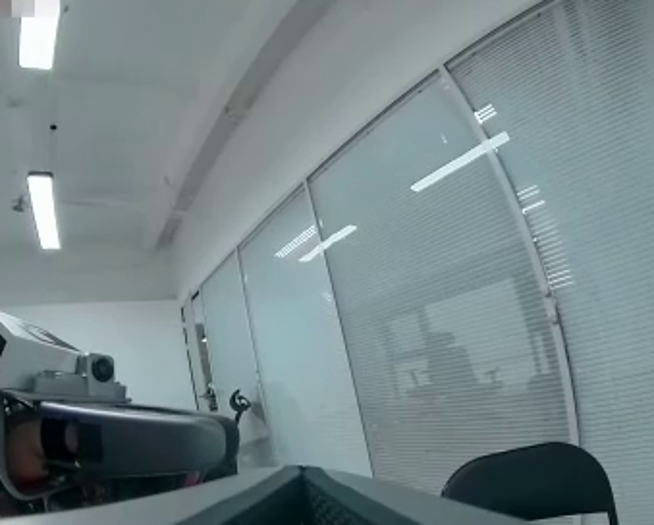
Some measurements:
Q1. Give me the depth of the spot at pixel (56, 296). Use m. Round it.
A1. about 3.1 m

Q2. Could you estimate how far the spot at pixel (211, 62) is from the camera? Use m. Round it.
A2. about 2.3 m

Q3. Is the spot at pixel (454, 192) less than 2 m out from the lens?
A3. yep

Q4. What is the distance between the camera and the spot at pixel (309, 386)? Use m. Round it.
A4. about 2.0 m

Q5. which is nearer, the spot at pixel (429, 271) or the spot at pixel (301, 174)
A5. the spot at pixel (429, 271)

Q6. Range to the spot at pixel (454, 340)? Use m. Round it.
A6. about 1.3 m

